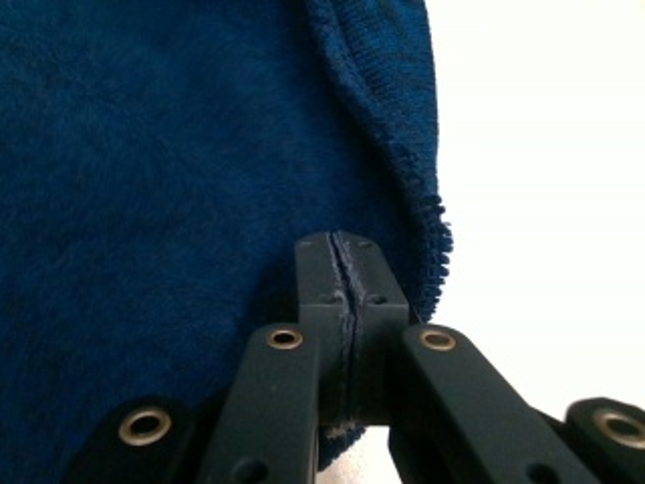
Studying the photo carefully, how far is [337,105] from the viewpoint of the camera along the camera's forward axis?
4.59 inches

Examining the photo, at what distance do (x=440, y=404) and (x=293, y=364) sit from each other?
0.021 m

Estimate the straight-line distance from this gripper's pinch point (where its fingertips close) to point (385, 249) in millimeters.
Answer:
17

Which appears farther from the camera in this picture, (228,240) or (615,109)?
(615,109)

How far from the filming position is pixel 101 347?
8.9 cm

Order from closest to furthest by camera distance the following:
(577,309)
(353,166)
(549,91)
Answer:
(353,166), (577,309), (549,91)

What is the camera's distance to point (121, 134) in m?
0.100

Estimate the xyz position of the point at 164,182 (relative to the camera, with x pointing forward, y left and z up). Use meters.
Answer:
(0.100, 0.037, 0.014)

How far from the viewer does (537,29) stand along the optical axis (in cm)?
16.3

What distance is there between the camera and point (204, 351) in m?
0.093

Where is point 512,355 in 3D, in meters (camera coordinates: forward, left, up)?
(0.126, -0.053, -0.032)

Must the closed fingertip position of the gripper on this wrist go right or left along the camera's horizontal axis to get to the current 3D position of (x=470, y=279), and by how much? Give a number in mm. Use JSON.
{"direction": "right", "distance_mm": 40}

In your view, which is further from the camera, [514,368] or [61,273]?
[514,368]

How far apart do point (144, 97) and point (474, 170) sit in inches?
3.89

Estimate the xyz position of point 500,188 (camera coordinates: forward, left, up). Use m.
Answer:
(0.140, -0.055, 0.017)

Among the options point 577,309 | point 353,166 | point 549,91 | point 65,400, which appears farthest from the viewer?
point 549,91

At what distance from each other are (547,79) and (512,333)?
0.299 ft

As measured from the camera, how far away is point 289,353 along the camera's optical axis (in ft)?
0.217

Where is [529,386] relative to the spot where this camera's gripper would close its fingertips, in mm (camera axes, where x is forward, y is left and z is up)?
(11, -55, -32)

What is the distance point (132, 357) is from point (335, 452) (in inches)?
1.85

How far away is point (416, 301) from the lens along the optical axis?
9.9cm

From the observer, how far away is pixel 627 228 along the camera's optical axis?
147mm

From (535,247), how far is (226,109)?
0.326 ft

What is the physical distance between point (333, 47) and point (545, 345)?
0.335ft

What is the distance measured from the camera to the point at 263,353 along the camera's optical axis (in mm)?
66

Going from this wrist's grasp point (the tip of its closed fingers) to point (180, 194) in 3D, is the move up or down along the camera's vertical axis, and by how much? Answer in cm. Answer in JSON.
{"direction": "up", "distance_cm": 1.9}

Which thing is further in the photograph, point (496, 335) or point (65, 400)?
point (496, 335)
